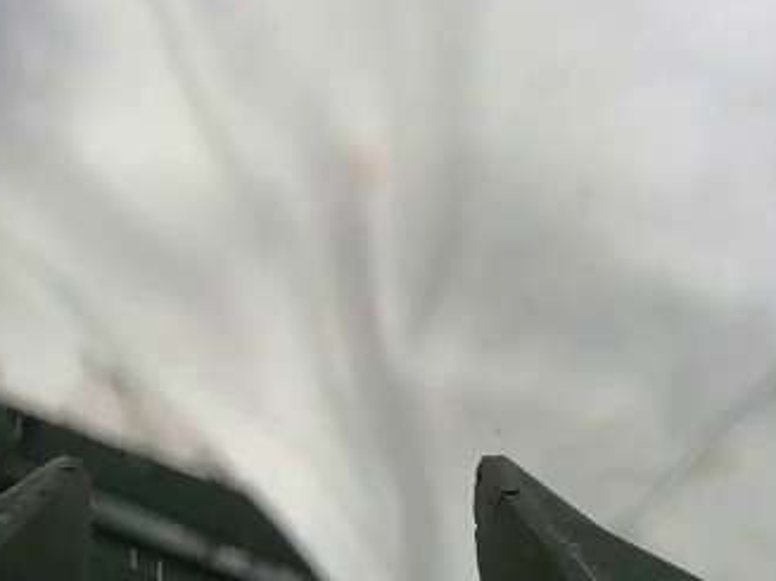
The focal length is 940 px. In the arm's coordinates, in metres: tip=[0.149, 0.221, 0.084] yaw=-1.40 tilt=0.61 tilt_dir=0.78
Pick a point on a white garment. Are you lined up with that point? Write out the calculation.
White garment: at (423, 126)
Going straight down, the gripper lands at: (409, 333)
Offset right in the picture ≈ 0.003 m
Offset up in the picture ≈ 0.046 m
Picture right, in the arm's axes = (cos(yaw), sin(yaw)) = (cos(-1.40), sin(-1.40)) = (0.170, -0.985)
Picture up, in the arm's axes = (-sin(yaw), cos(yaw)) = (0.985, 0.170)
Move = offset right * picture right + offset up * picture up = 0.003 * (0.170, -0.985) + 0.046 * (0.985, 0.170) = (0.046, 0.005) m
Goal = tip + move = (0.149, 0.221) + (0.046, 0.005) = (0.195, 0.226) m
Distance to move = sqrt(0.046^2 + 0.005^2) = 0.046 m
Lined up (within 0.02 m)? 0.046 >= 0.02, so no
